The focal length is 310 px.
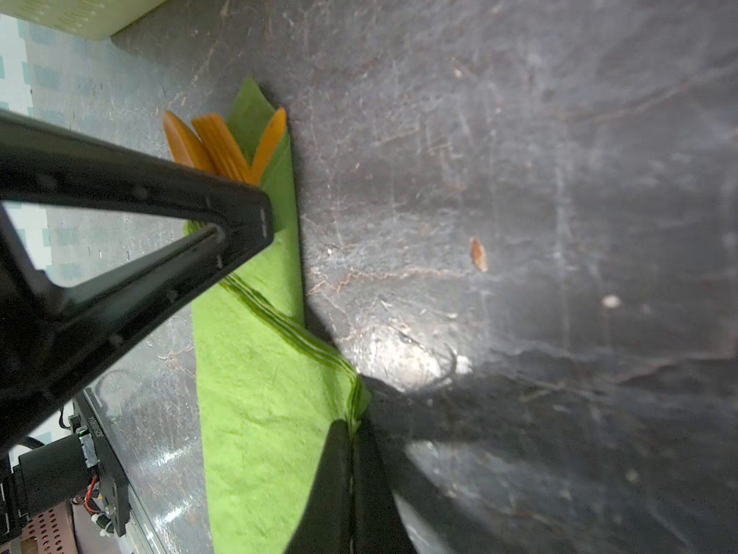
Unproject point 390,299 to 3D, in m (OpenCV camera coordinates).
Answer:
(0.006, 0.006, 0.087)

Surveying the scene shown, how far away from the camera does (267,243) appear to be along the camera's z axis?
9.1 centimetres

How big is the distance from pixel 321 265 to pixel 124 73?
19.8 cm

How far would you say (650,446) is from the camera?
0.059 m

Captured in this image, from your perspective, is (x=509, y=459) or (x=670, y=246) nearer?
(x=670, y=246)

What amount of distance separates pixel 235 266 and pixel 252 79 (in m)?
0.067

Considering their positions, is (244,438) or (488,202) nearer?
(488,202)

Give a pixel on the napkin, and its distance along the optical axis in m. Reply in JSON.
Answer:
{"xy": [262, 384], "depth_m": 0.121}

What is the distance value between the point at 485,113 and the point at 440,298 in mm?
40

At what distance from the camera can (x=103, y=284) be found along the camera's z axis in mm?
83

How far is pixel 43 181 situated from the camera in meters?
0.053

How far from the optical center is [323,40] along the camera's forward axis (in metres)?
0.088

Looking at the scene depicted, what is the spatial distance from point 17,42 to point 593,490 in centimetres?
77.5

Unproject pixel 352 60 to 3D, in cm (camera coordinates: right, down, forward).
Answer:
(-0.5, -5.6, 8.3)

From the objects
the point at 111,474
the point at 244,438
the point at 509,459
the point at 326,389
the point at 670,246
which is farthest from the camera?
the point at 111,474

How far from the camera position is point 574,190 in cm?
5.9

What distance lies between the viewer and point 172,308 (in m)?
0.080

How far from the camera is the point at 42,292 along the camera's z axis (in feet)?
0.246
